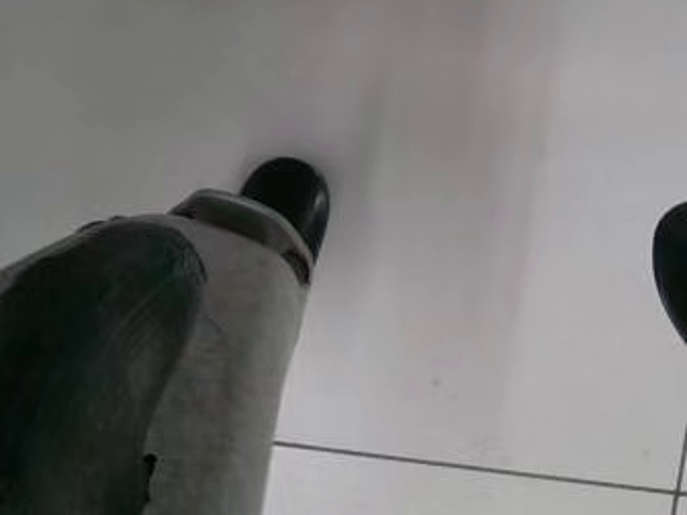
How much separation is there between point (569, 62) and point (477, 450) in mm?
298

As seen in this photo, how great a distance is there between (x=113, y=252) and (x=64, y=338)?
0.057ft

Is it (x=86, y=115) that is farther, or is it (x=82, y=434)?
(x=86, y=115)

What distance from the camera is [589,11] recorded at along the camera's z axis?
59.3 cm

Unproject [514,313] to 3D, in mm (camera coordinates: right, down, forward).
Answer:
(128, 41, 629)

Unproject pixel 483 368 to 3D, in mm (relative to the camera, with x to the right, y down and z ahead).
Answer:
(105, 82, 631)

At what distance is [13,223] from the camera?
1.968 ft

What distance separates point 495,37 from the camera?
592mm

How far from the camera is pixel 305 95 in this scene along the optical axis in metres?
0.593

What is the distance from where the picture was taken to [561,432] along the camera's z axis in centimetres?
64.2

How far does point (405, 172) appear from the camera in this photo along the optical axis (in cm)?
60.7

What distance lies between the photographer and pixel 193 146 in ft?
1.948

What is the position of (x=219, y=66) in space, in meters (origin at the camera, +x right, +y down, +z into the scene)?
(-0.089, -0.138, 0.586)

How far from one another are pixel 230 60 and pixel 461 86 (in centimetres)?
16.9

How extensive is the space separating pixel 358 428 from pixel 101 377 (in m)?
0.570

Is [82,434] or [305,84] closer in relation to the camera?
[82,434]

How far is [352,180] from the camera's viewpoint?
1.987ft

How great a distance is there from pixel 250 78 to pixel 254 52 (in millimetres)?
19

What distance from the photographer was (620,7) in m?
0.593

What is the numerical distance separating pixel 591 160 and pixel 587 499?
265 millimetres

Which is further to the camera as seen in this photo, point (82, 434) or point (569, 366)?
point (569, 366)
